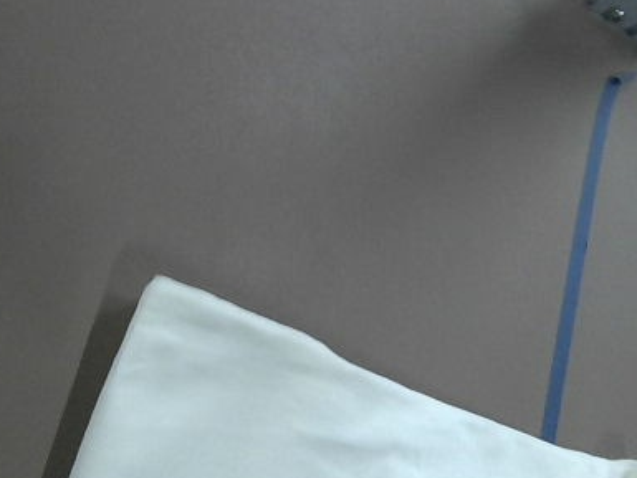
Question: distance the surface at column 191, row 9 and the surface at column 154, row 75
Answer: roughly 3.5 centimetres

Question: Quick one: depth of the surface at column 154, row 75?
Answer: About 29.3 centimetres from the camera.

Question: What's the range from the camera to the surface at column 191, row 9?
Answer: Somewhere near 30.8 centimetres.

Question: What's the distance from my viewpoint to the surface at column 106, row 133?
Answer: The camera is 27.7 centimetres from the surface at column 106, row 133.

